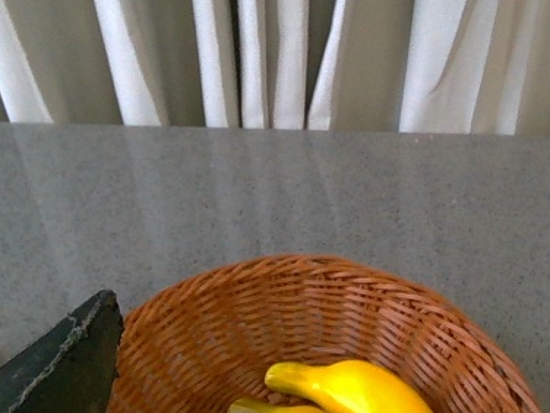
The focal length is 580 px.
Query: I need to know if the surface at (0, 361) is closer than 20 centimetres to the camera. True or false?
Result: false
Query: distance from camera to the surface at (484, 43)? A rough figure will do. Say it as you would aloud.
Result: fifty-two centimetres
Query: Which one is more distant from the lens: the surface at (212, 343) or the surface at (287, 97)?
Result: the surface at (287, 97)
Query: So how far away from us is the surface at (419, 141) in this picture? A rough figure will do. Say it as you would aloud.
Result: fifty-nine centimetres
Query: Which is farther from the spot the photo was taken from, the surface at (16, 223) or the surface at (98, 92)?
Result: the surface at (98, 92)
